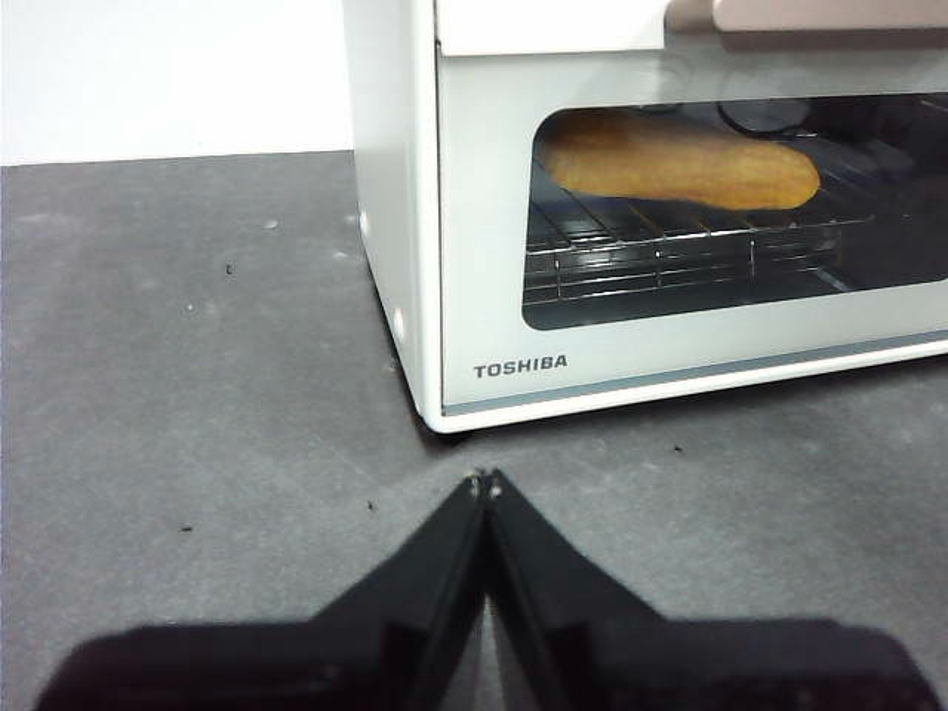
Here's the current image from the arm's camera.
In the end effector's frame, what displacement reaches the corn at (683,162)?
Right 7.5cm / up 5.0cm / forward 16.2cm.

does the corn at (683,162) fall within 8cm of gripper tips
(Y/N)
N.

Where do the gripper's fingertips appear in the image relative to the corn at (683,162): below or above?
Below.

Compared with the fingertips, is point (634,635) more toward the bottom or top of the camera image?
Bottom.

